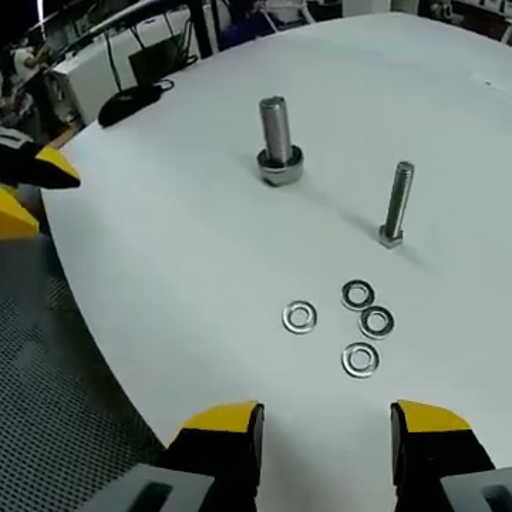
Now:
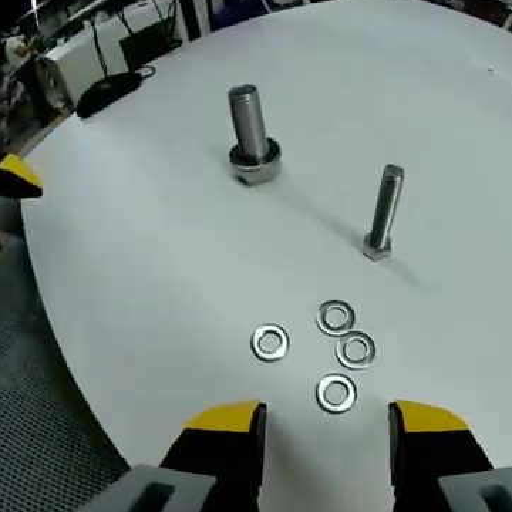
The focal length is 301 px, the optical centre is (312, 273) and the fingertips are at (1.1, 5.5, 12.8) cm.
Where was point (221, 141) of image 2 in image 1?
[245, 148]
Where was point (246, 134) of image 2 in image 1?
[275, 140]
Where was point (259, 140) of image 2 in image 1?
[285, 145]
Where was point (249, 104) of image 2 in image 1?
[278, 114]
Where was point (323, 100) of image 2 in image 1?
[337, 112]
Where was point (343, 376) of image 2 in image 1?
[365, 345]
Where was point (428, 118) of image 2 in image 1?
[433, 127]
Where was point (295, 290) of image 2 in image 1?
[319, 273]
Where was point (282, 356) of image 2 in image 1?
[310, 329]
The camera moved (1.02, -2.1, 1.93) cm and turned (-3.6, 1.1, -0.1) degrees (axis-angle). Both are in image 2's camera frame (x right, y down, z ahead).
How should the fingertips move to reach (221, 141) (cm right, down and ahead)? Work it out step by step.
Match in image 1: (245, 148)
Lens distortion: too large to triangulate
Depth by eye ≈ 23.0 cm
Right of the camera ≈ -7.8 cm
Down from the camera ≈ -11.3 cm
From the fingertips = (right, down, depth) - fingertips = (-7.8, -11.3, 23.0) - (1.1, 5.5, 12.8) = (-8.9, -16.8, 10.2) cm
Between the fingers? no
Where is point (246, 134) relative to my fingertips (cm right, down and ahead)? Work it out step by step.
Match in image 1: (275, 140)
Lens distortion: too large to triangulate
Depth by eye ≈ 17.1 cm
Right of the camera ≈ -4.1 cm
Down from the camera ≈ -8.7 cm
From the fingertips = (right, down, depth) - fingertips = (-4.1, -8.7, 17.1) - (1.1, 5.5, 12.8) = (-5.2, -14.2, 4.3) cm
Between the fingers? no
